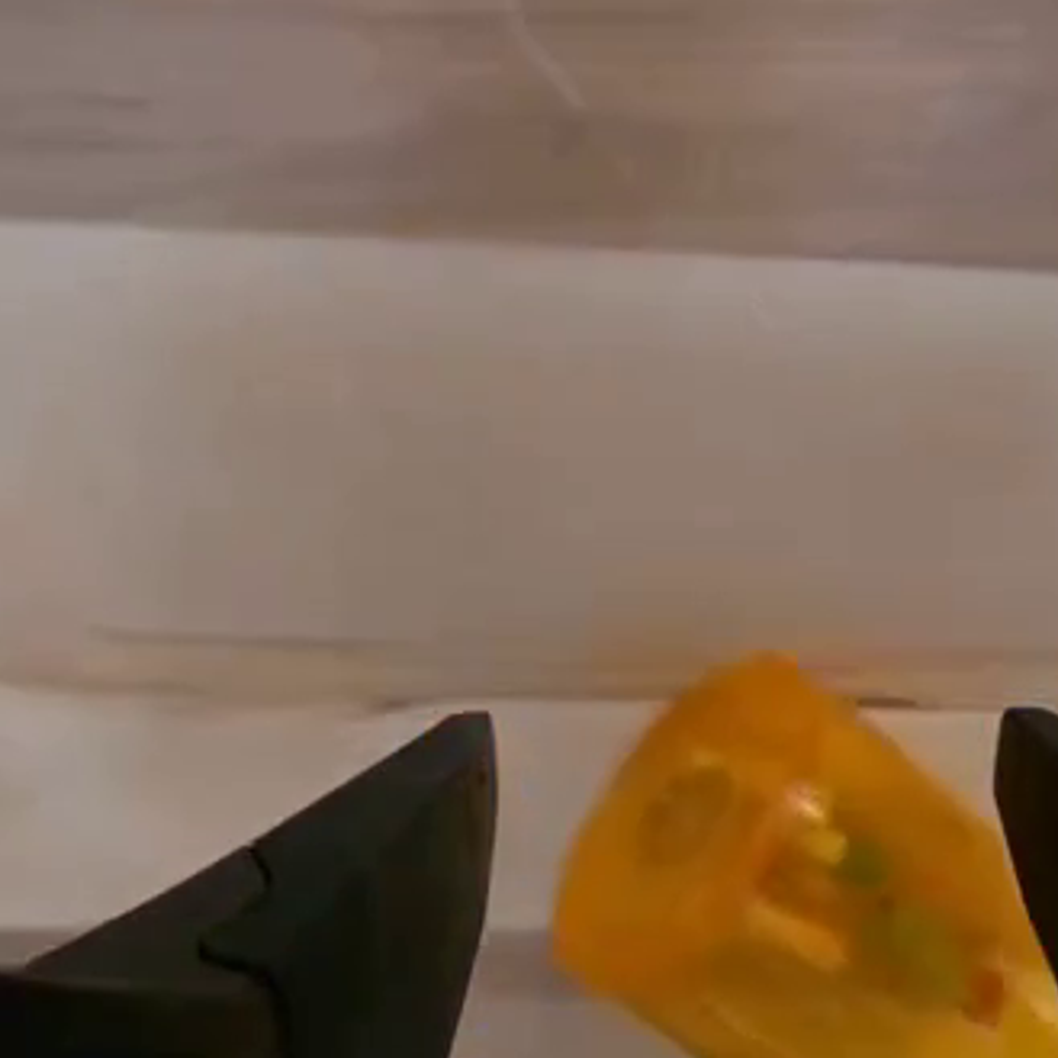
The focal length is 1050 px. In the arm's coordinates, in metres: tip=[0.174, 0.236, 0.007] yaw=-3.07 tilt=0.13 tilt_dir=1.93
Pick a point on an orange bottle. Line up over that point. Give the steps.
Orange bottle: at (821, 895)
Going straight down, the gripper lands at: (754, 681)
Error right in the image ≈ 0.008 m
Error up in the image ≈ -0.021 m
Image right, in the arm's axes = (cos(yaw), sin(yaw)) = (cos(-3.07), sin(-3.07)) = (-0.997, -0.072)
Image up, in the arm's axes = (-sin(yaw), cos(yaw)) = (0.072, -0.997)
Move = error right * image right + error up * image up = 0.008 * (-0.997, -0.072) + (-0.021) * (0.072, -0.997) = (-0.009, 0.020) m
New position = tip + move = (0.174, 0.236) + (-0.009, 0.020) = (0.165, 0.256) m
Distance to move = sqrt((-0.009)^2 + 0.020^2) = 0.022 m
Already lined up (within 0.02 m)? 0.022 >= 0.02, so no
